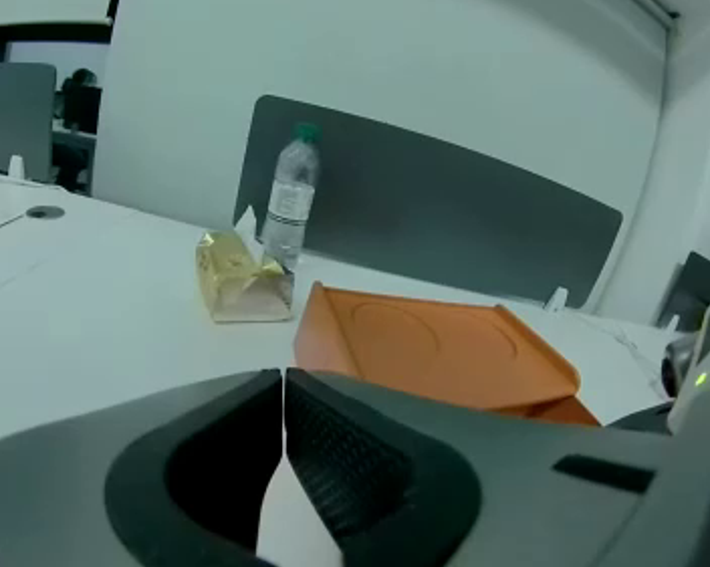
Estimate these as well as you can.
3D distance between the point at (208, 166) and the point at (527, 410) - 806 millimetres
camera range to the point at (156, 331) - 272 millimetres
the point at (208, 166) depth - 700 millimetres
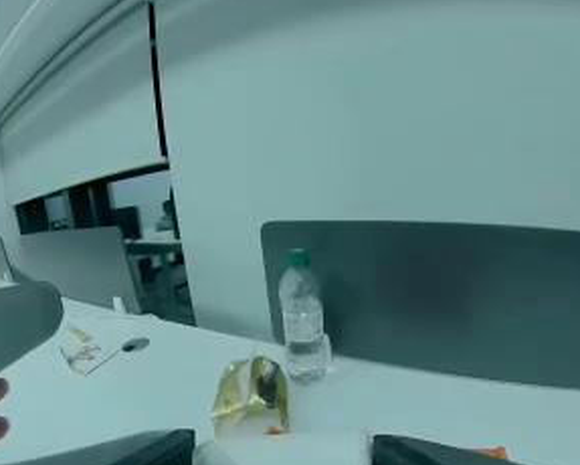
3D distance between the point at (47, 203) and the point at (419, 211) - 2435 millimetres
camera range to the point at (79, 409) - 424 millimetres
the point at (393, 423) depth - 375 millimetres
